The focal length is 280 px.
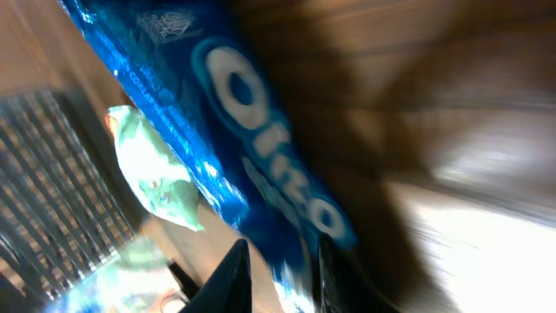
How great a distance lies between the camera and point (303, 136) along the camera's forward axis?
0.379 feet

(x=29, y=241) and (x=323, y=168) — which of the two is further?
(x=29, y=241)

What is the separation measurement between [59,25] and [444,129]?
498 millimetres

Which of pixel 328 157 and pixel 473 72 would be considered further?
pixel 328 157

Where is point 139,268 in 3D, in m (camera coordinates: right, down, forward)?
(-0.499, 0.414, 1.027)

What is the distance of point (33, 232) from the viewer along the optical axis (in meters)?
0.480

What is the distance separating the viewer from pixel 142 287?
3.404ft

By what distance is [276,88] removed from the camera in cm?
11.4

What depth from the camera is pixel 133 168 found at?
0.752ft

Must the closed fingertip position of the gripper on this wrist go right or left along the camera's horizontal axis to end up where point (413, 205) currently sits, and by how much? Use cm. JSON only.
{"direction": "right", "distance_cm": 4.5}

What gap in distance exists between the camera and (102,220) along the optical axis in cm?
56.0

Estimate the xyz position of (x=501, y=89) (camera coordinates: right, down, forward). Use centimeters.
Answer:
(4.9, -1.4, 6.0)

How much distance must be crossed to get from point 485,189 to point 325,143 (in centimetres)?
5.2

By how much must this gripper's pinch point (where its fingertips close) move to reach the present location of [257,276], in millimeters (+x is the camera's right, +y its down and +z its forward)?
(-16, 72, 154)

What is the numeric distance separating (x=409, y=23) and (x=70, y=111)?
58.4 centimetres

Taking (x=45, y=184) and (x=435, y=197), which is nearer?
(x=435, y=197)

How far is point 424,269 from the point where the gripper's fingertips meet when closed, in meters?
0.055

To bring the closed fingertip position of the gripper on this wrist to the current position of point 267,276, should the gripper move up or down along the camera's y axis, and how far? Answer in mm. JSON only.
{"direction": "down", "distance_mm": 64}

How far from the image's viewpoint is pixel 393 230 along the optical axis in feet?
0.340

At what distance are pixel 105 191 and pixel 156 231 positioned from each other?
0.593ft

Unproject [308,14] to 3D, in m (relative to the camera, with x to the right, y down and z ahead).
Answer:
(0.010, -0.043, 0.086)

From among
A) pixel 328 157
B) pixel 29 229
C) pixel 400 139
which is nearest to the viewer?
pixel 400 139

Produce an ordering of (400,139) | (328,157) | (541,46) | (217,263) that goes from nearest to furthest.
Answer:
(541,46)
(400,139)
(328,157)
(217,263)

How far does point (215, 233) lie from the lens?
0.951ft

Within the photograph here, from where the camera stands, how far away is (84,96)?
0.512 meters

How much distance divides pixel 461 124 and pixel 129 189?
2.091ft
